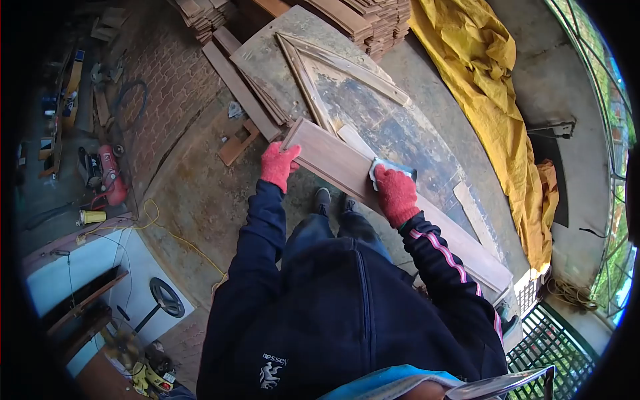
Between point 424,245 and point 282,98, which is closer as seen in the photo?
point 424,245

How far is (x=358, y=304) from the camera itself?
208mm

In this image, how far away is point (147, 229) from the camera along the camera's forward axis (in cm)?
121.0

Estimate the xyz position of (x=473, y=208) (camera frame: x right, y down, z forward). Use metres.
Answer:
(0.450, 0.040, 0.530)

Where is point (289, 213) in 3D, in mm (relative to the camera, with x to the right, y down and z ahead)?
(-255, 111, 1262)

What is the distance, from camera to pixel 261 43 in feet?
1.448

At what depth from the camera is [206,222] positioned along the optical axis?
125.2 cm

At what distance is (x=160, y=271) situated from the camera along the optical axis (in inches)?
47.91

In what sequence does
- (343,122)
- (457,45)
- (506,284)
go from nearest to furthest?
(343,122)
(506,284)
(457,45)

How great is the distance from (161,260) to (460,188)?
2.031m

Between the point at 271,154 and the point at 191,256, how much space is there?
1.429m

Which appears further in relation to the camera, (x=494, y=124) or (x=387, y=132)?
(x=494, y=124)

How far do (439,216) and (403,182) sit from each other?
0.192 meters

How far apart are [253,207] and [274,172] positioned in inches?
3.27

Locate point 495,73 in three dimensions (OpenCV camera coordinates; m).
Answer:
(1.129, -0.831, 0.865)

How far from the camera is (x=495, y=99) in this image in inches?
38.53

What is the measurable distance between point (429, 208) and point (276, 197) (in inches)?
15.34

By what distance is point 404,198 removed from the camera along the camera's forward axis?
1.392ft

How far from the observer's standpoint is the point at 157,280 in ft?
3.985

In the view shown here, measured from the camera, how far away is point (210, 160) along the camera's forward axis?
1.196 metres

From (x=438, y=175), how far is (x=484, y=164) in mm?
1157

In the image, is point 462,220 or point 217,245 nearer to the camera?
point 462,220

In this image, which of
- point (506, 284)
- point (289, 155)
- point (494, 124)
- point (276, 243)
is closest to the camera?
point (276, 243)
